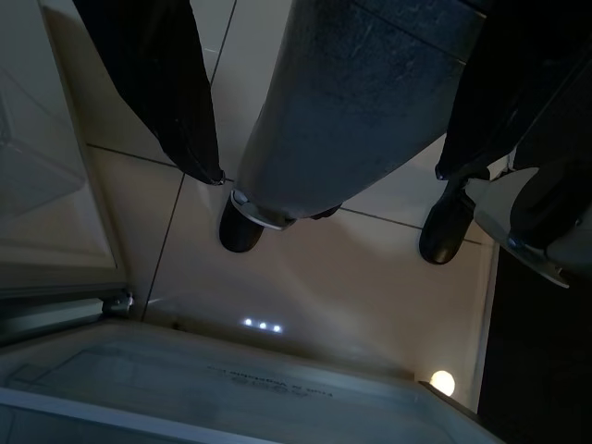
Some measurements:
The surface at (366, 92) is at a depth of 107 mm.
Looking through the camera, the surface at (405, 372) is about 601 mm away.
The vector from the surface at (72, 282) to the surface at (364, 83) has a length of 383 mm.
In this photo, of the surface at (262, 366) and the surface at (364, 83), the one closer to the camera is the surface at (364, 83).
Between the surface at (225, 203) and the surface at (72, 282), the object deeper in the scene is the surface at (225, 203).
